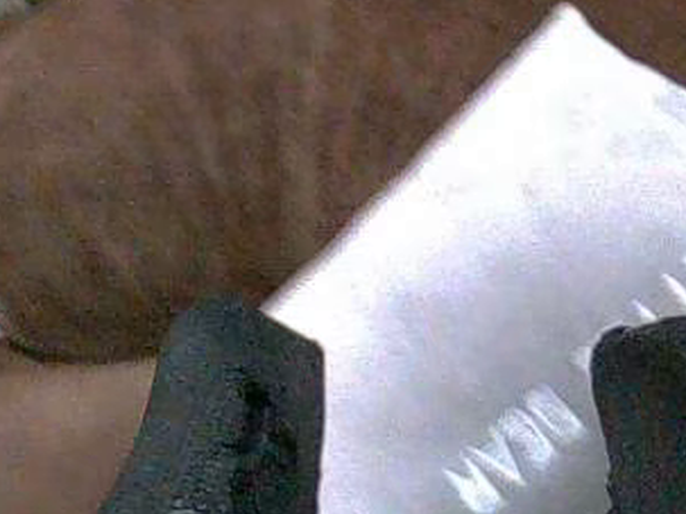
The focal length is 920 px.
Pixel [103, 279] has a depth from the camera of 74.9 cm.
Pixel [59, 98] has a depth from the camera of 70.8 cm.
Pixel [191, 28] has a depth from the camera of 70.1 cm.
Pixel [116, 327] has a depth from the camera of 77.0 cm.
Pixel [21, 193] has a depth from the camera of 71.9 cm.
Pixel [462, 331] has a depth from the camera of 40.2 cm.
